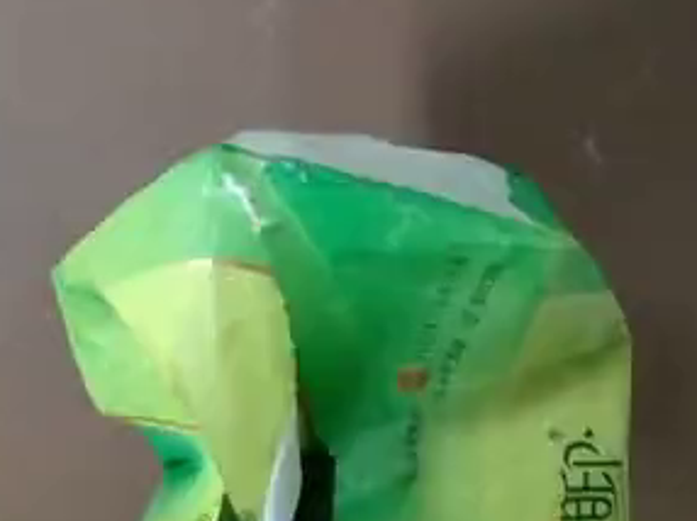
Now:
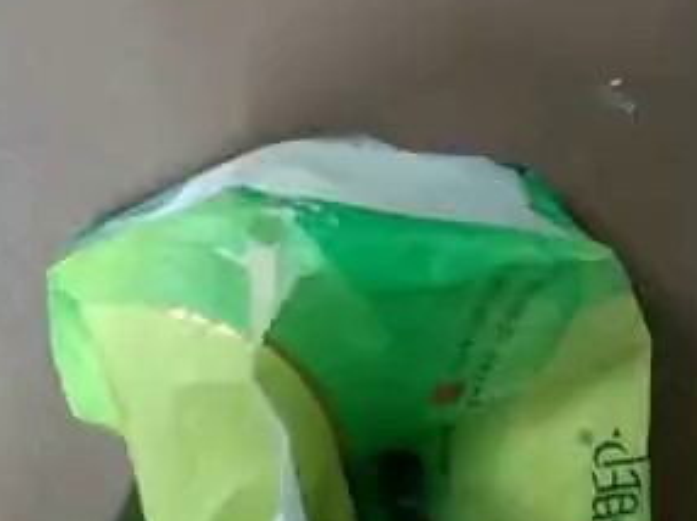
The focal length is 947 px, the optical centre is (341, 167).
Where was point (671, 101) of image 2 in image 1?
[623, 154]
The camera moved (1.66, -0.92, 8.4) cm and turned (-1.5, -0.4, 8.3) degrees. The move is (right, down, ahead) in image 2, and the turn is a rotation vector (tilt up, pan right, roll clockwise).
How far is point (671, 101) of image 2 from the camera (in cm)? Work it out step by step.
Same point in image 1: (623, 154)
Lens distortion: small
With the camera's turn undone = (623, 154) rotated by (1.5, 0.4, -8.3) degrees = (624, 88)
Parallax in x = 624 − 671 = -47 px
Pixels from centre = 624 − 341 = 283 px
Depth = (focal length × move right − pixels from centre × move ahead) / parallax = (947 × 1.66 − 283 × 8.4) / (-47) = (1572.02 − 2377.2) / (-47) = -805.18 / (-47) = 17.1 cm
